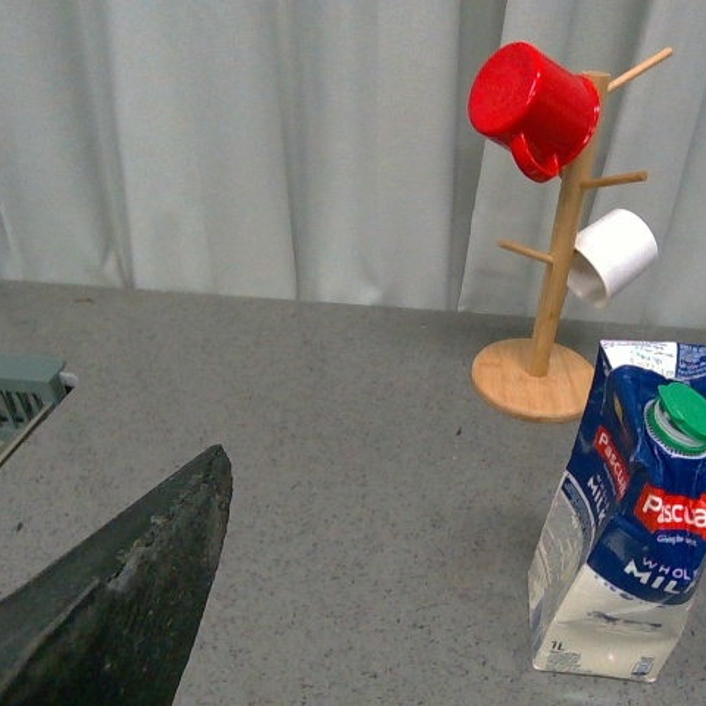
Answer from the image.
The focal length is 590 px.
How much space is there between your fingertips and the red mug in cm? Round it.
36 centimetres.
